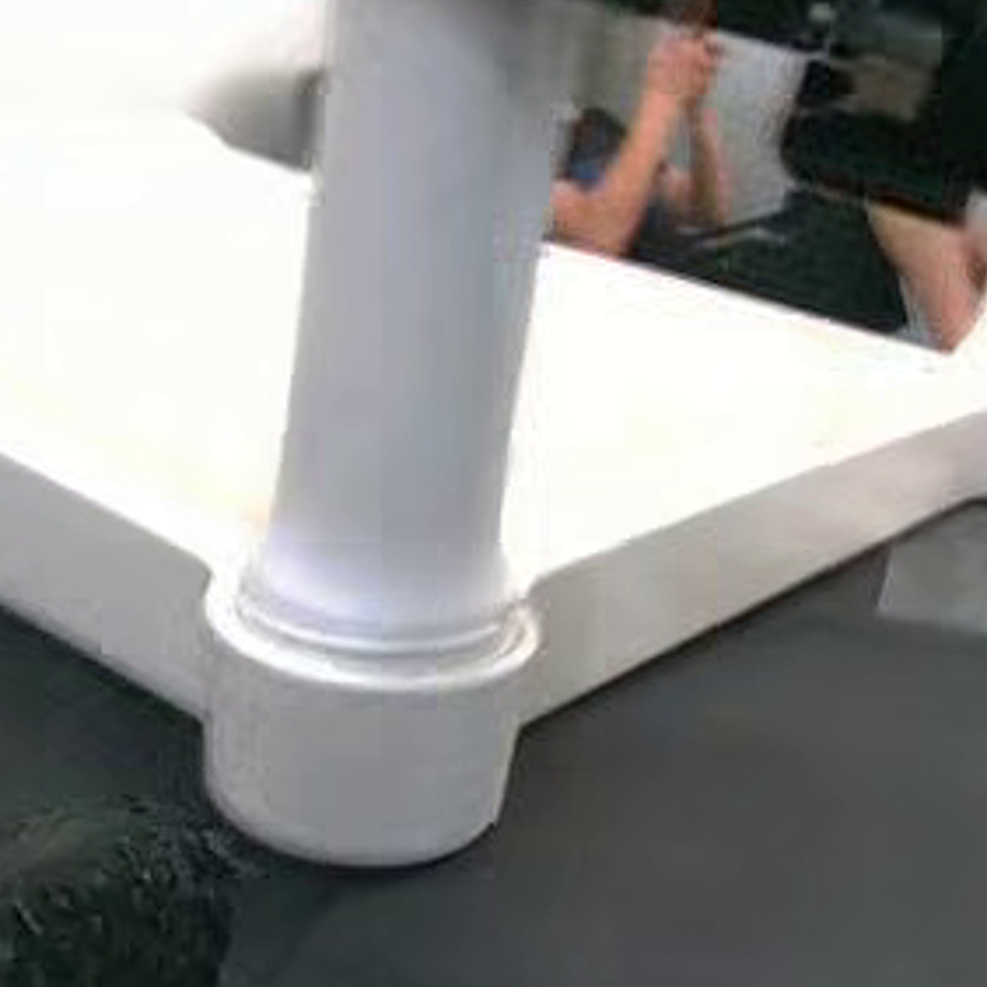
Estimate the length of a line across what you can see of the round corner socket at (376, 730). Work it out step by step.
Actual size ≈ 5.5 cm
Opposite edges: (207, 714), (514, 744)
Size in the image = √((514 − 207)² + (744 − 714)²) = 308 px
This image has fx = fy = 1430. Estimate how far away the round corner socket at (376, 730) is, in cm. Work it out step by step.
Distance = focal length × actual size ÷ size in the image = 1430 × 5.5 ÷ 308 = 25.5 cm
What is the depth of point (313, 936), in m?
0.247
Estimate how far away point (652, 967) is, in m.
0.253
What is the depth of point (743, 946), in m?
0.263
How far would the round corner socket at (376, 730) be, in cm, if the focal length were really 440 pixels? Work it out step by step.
Distance = focal length × actual size ÷ size in the image = 440 × 5.5 ÷ 308 = 7.9 cm
